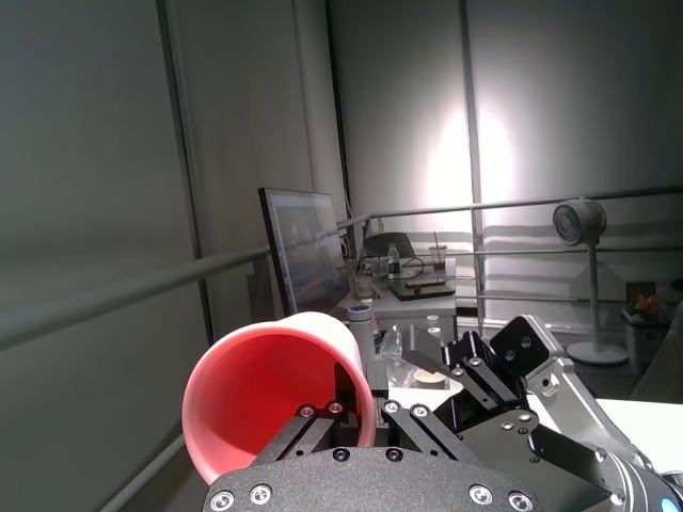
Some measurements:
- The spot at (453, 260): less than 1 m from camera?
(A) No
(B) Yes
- (A) No
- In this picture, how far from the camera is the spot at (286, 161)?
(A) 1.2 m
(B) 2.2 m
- (B) 2.2 m
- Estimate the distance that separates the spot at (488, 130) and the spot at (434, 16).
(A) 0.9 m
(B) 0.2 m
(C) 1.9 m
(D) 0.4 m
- (A) 0.9 m
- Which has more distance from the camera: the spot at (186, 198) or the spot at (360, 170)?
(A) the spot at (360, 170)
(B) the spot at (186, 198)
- (A) the spot at (360, 170)
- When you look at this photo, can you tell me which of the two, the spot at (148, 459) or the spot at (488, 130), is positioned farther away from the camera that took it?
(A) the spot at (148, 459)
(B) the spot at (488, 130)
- (B) the spot at (488, 130)
